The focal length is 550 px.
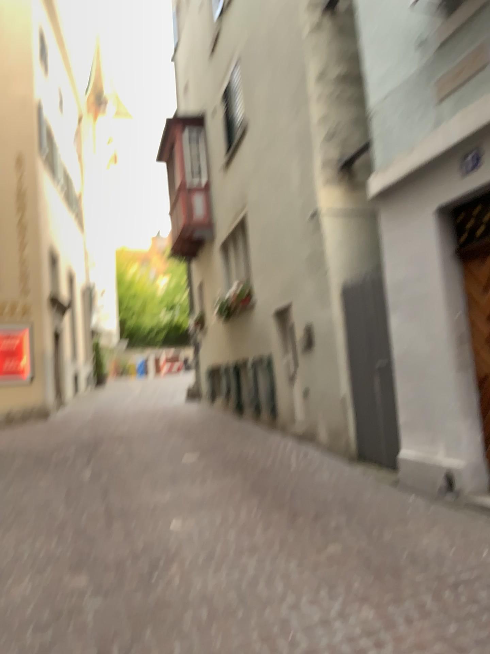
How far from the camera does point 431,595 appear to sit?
2939 millimetres

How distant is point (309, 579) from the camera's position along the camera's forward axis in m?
3.25

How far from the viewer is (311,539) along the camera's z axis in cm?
389

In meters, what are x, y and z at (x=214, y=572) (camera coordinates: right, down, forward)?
(-0.20, 1.56, 3.49)

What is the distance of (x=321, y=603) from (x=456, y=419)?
2100 millimetres

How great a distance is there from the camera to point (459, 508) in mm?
4289

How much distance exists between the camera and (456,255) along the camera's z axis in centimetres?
455

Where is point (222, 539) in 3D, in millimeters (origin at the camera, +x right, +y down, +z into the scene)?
(-176, 1573, 4055)

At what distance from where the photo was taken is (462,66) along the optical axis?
4.22 meters

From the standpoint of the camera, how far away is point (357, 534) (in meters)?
3.91

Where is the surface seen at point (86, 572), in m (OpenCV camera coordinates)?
(-1.05, 1.63, 3.63)

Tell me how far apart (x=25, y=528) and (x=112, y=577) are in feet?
4.40

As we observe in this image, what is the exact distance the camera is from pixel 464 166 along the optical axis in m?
4.27

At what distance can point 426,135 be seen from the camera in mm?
4551
